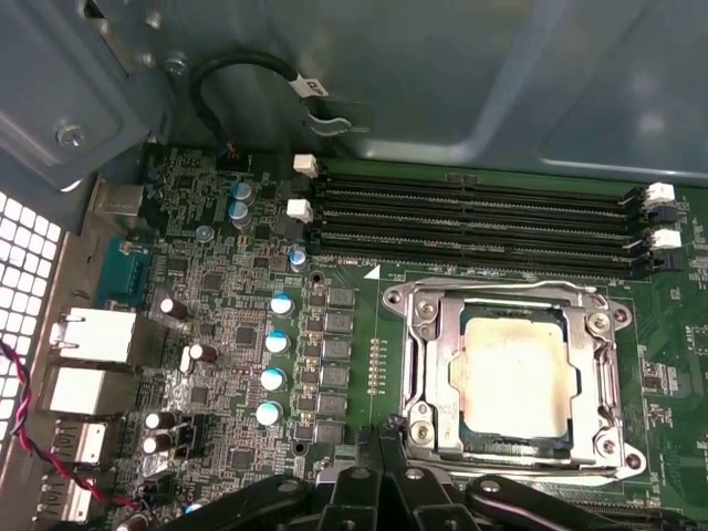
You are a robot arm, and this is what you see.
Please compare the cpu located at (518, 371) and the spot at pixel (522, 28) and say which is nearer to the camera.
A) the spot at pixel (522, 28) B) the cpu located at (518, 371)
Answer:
A
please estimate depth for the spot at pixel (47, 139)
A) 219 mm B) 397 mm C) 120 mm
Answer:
C
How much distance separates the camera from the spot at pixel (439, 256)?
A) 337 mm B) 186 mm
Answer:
B
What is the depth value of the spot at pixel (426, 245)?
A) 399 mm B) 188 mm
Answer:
B
